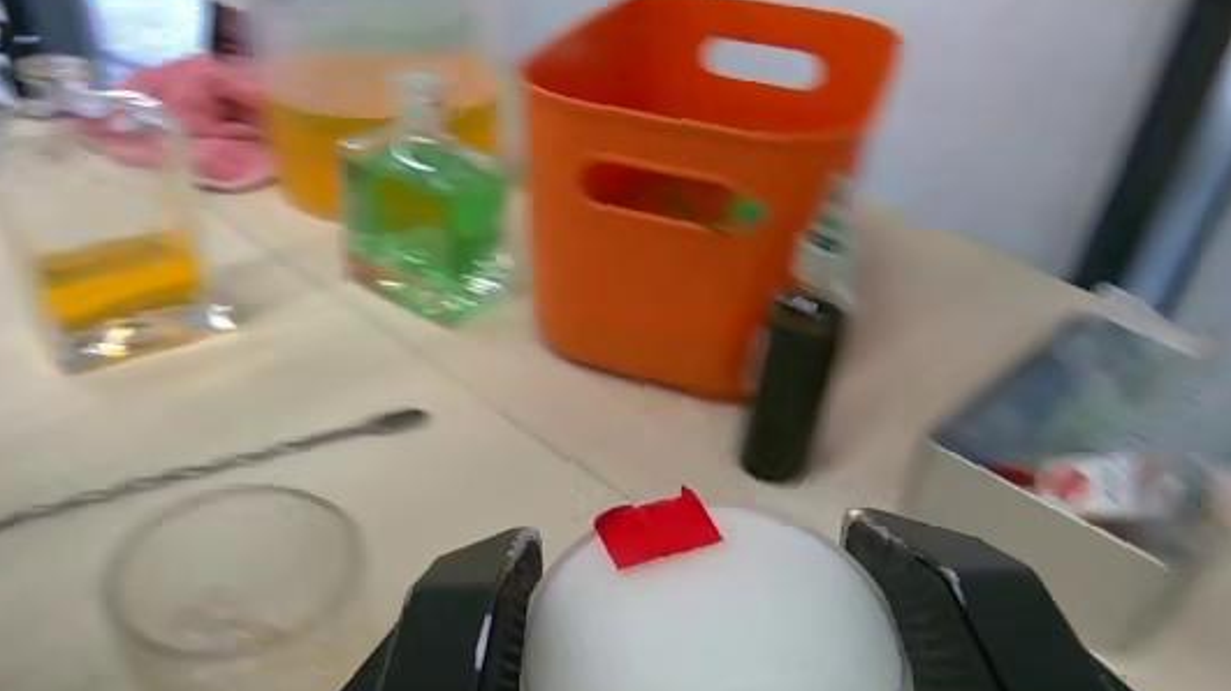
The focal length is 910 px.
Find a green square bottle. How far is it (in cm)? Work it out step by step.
Position in the image: (425, 198)
Edges: (424, 73), (424, 314)
Apparent size = 314 − 73 = 241 px
Real size ≈ 12.9 cm
Depth = focal length × real size ÷ apparent size = 910 × 12.9 ÷ 241 = 48.7 cm
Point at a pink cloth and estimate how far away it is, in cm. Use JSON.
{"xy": [214, 96], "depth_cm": 66.4}
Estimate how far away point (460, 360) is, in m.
0.500
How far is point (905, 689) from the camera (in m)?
0.080
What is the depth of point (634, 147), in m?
0.409
